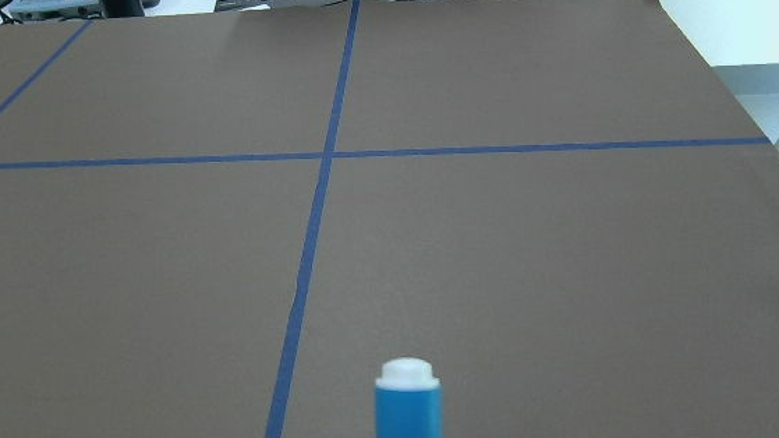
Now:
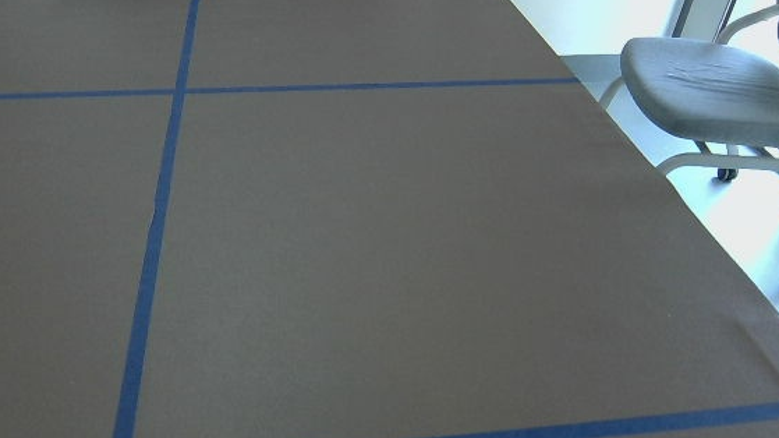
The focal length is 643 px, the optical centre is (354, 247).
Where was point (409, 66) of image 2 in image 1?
[567, 123]
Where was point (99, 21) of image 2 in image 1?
[256, 78]
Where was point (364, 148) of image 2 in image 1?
[514, 224]
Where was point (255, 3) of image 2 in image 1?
[407, 53]
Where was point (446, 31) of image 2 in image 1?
[612, 79]
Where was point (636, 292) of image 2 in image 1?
out of view
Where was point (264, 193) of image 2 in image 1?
[405, 275]
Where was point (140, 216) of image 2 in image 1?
[282, 297]
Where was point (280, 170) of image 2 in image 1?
[424, 248]
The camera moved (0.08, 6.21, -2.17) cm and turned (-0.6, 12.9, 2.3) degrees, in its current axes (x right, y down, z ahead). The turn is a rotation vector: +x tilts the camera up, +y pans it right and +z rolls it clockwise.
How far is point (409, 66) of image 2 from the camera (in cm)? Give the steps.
Match in image 1: (567, 123)
Lens distortion: small
Corrected for the turn = (567, 123) rotated by (0.6, -12.9, -2.3) degrees = (410, 117)
Shift in y = 117 - 66 = 51 px
Pixels from centre = 117 - 247 = -130 px
Depth = (focal length · move down - pixels from centre · move ahead) / shift = (643 · 6.21 - (-130) · (-2.17)) / 51 = (3993.03 - 282.1) / 51 = 3710.93 / 51 = 72.8 cm
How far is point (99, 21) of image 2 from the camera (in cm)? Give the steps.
Match in image 1: (256, 78)
Lens distortion: small
Corrected for the turn = (256, 78) rotated by (0.6, -12.9, -2.3) degrees = (92, 67)
Shift in y = 67 - 21 = 46 px
Pixels from centre = 67 - 247 = -180 px
Depth = (focal length · move down - pixels from centre · move ahead) / shift = (643 · 6.21 - (-180) · (-2.17)) / 46 = (3993.03 - 390.6) / 46 = 3602.43 / 46 = 78.3 cm
